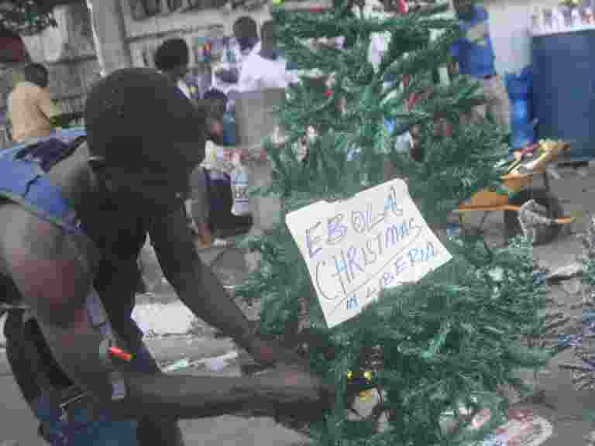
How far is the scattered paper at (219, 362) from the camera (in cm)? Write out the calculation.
Endpoints: (205, 366), (238, 355)
Actual span ≈ 19.8 cm
Apparent span = √((238 − 205)² + (366 − 355)²) = 35 px
Focal length ≈ 810 px
Depth = focal length × actual span / apparent span = 810 × 19.8 / 35 = 458.2 cm
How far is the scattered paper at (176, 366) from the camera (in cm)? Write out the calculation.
Endpoints: (162, 370), (189, 361)
Actual span ≈ 16.7 cm
Apparent span = √((189 − 162)² + (370 − 361)²) = 28 px
Depth = focal length × actual span / apparent span = 810 × 16.7 / 28 = 483.1 cm
